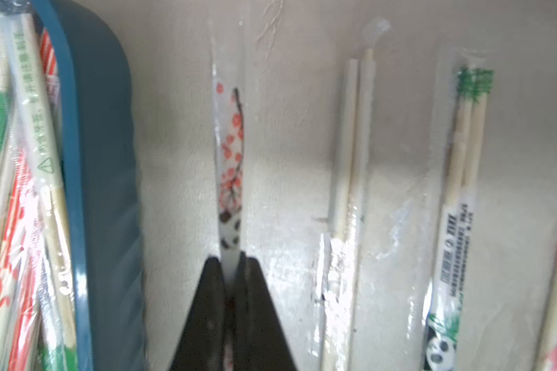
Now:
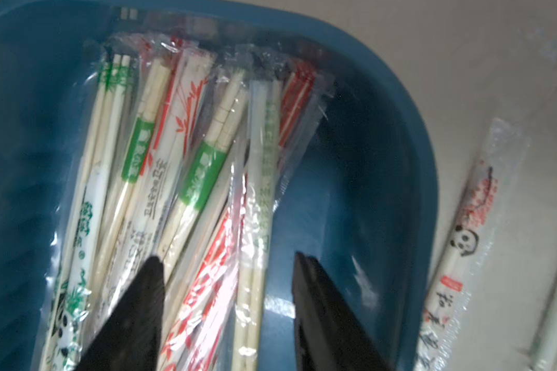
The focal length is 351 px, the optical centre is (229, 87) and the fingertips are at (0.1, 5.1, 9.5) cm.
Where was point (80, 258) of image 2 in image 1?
out of view
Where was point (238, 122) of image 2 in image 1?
[6, 61]
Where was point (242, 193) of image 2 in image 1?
[23, 125]
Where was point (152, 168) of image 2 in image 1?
out of view
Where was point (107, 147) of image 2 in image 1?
out of view
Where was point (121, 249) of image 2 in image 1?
out of view
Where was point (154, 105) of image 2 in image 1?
out of view
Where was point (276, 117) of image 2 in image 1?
[30, 46]
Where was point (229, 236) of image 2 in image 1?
[26, 167]
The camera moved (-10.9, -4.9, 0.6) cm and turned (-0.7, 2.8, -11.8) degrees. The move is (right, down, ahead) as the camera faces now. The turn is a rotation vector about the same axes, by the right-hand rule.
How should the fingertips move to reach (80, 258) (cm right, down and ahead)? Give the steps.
Match in image 1: out of view, so can't triangulate
Depth ≈ 16.0 cm
Right of the camera ≈ -6.8 cm
Down from the camera ≈ 7.3 cm
Offset = (right, down, depth) − fingertips = (-6.8, 7.3, 16.0) − (0.1, 5.1, 9.5) = (-6.9, 2.2, 6.5) cm
Is that point where the fingertips would close? no
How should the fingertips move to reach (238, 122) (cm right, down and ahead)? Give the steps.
Match in image 1: (6, 61)
Lens distortion: small
Corrected for the turn = (6, 61) rotated by (0.7, -2.8, 11.8) degrees = (-8, 7)
Disparity in x = -8 − 238 = -246 px
Pixels from centre = -8 − 229 = -237 px
Depth = (focal length × move right − pixels from centre × move ahead) ÷ disparity = (351 × (-10.9) − (-237) × 0.6) ÷ (-246) = (-3825.9 − (-142.2)) ÷ (-246) = -3683.7 ÷ (-246) = 15.0 cm
Right of the camera = (x − centre x) × depth ÷ focal length = (238 − 229) × 15.0 ÷ 351 = 0.4 cm
Down from the camera = (y − centre y) × depth ÷ focal length = (122 − 87) × 15.0 ÷ 351 = 1.5 cm
Offset = (right, down, depth) − fingertips = (0.4, 1.5, 15.0) − (0.1, 5.1, 9.5) = (0.3, -3.6, 5.5) cm
Is that point where the fingertips would close? no
